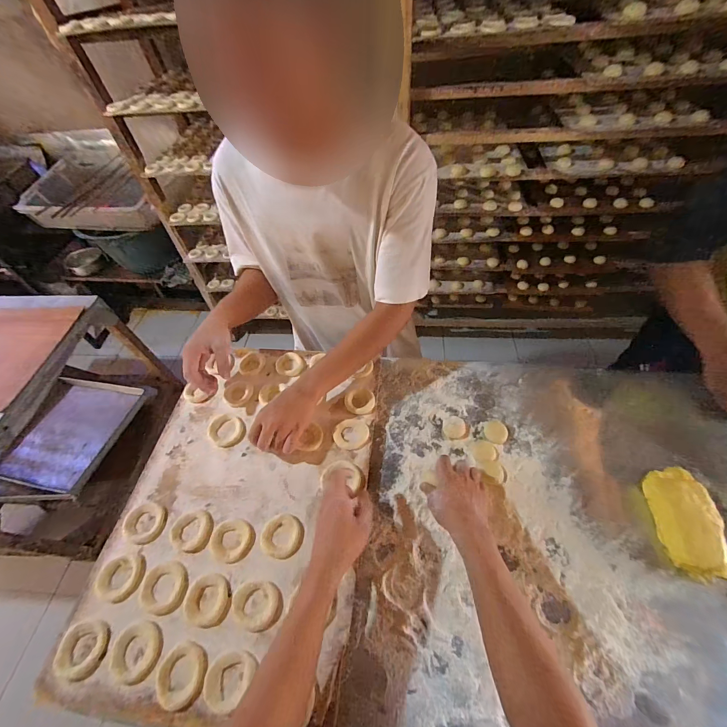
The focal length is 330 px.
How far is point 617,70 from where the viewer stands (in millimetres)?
927

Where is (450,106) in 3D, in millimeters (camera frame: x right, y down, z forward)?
(360, -1065, 1376)

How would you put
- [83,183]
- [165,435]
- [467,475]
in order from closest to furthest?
[467,475] < [165,435] < [83,183]

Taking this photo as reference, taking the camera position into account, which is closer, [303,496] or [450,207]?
[303,496]

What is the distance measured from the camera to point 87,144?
6.055 ft

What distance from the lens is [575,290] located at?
1.576m

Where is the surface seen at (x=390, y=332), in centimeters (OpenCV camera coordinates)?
(5.3, -6.2, 65.3)

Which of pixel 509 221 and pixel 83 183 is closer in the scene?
pixel 509 221

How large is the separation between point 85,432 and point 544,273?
88.60 inches

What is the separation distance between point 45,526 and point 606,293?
2484 mm

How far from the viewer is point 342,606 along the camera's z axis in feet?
1.605

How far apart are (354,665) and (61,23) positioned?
5.708 ft

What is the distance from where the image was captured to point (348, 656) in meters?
0.471

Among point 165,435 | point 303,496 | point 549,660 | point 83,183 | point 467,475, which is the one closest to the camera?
point 549,660

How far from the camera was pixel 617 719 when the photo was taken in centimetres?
41.4

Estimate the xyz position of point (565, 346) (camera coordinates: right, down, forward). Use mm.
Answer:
(1084, -92, 1787)

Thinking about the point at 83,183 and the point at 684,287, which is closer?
the point at 684,287

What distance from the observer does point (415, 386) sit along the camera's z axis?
729 millimetres

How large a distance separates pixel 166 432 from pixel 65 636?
319mm

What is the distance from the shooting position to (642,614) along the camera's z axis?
0.470 metres

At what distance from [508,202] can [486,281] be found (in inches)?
15.74

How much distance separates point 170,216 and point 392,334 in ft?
4.498

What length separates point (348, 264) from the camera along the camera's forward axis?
670 millimetres
